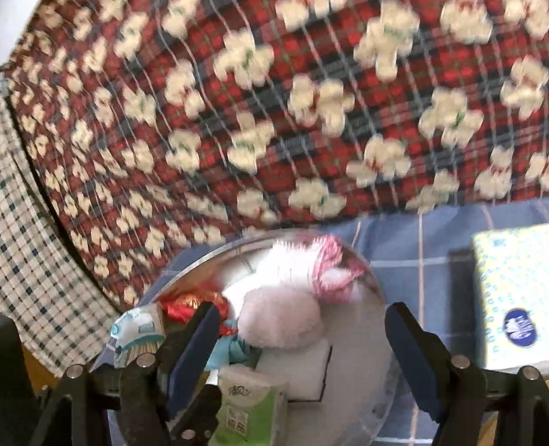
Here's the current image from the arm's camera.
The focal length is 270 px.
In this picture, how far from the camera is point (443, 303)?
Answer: 7.9 in.
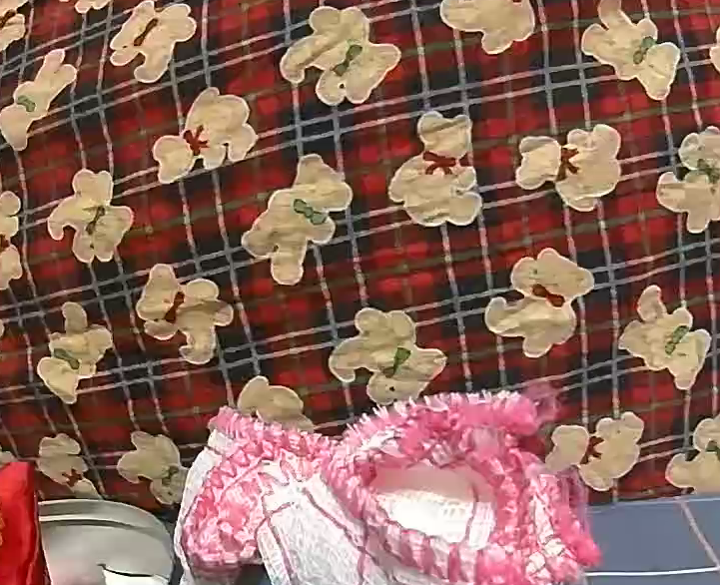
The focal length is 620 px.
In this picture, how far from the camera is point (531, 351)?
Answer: 16.0 in.
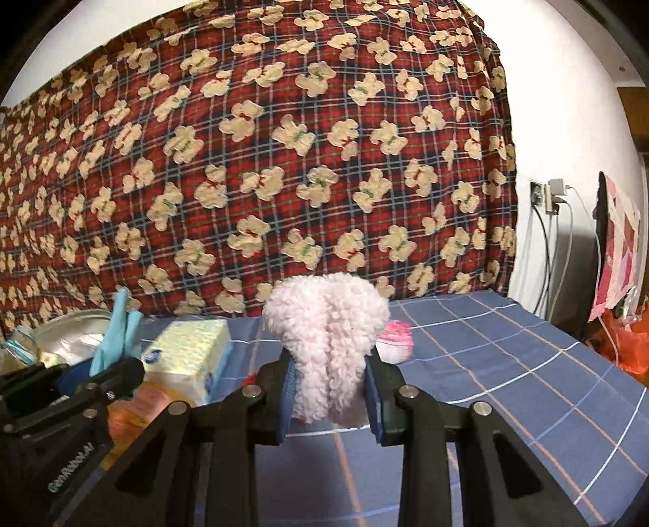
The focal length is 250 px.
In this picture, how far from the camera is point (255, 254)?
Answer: 17.0 in.
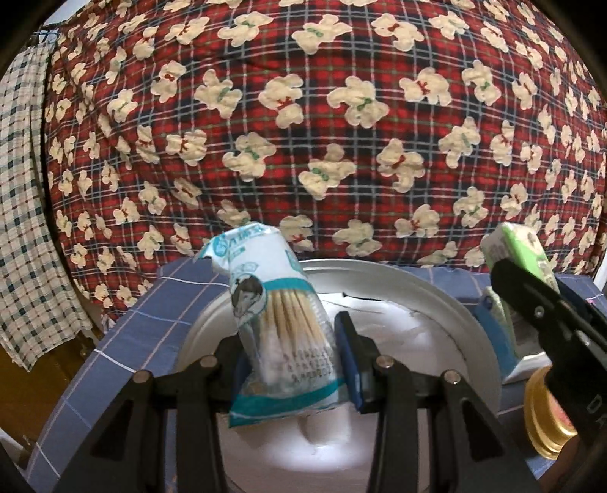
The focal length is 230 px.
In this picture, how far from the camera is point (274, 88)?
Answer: 9.4 in.
